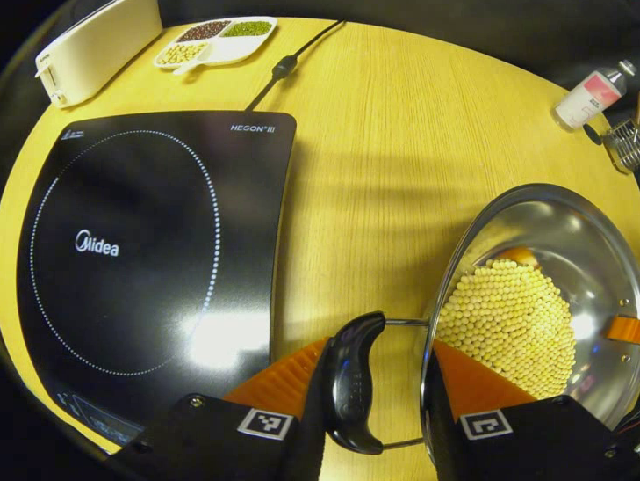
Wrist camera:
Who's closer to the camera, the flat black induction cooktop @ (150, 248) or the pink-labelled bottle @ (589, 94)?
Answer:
the flat black induction cooktop
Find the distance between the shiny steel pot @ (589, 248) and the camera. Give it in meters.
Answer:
around 0.154 m
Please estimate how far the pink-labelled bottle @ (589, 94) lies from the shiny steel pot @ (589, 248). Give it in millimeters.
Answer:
around 285 mm
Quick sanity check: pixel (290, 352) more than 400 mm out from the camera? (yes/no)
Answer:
no
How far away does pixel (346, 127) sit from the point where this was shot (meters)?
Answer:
around 0.250 m
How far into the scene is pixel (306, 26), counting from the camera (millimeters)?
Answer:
around 303 mm
